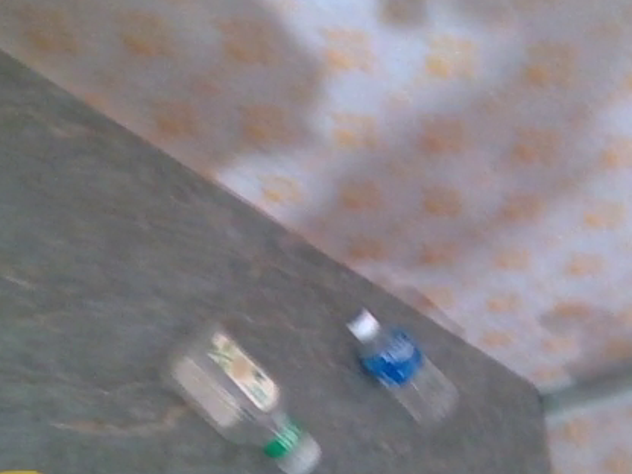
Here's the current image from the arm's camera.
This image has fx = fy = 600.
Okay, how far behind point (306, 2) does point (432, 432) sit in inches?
Approximately 8.8 inches
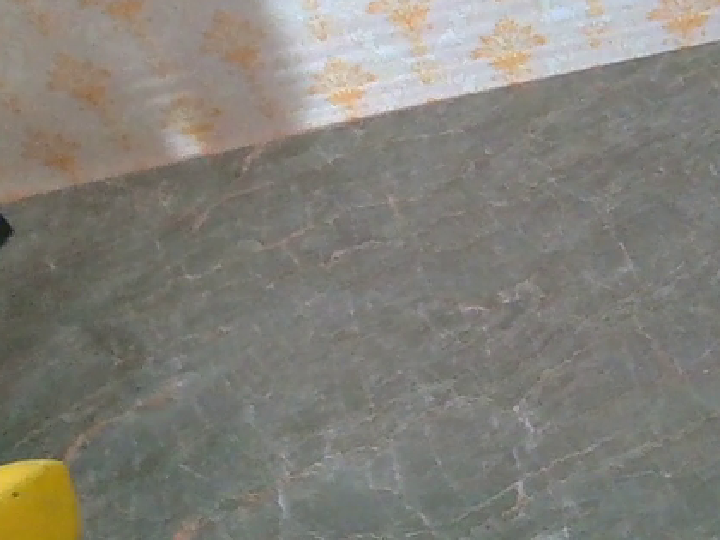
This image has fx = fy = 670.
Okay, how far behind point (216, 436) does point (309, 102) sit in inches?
Approximately 5.9 inches
